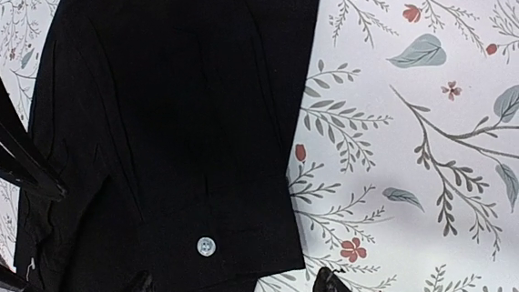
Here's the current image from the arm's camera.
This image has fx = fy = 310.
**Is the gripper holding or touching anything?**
It doesn't appear to be holding anything, though I can't tell whether it is touching the dark cloth.

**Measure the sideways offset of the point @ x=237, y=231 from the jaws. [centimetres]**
Right by 0.3 cm.

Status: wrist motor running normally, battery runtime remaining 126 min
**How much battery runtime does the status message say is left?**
The status message says 126 min of battery runtime remain.

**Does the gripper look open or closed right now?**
It looks open.

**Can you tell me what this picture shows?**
A black piece of fabric, which looks like a garment with a pale round button, lies on a white surface printed with leaves and small red flowers, with dark gripper parts at the edges.

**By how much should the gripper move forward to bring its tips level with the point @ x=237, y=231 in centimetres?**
6.6 cm.

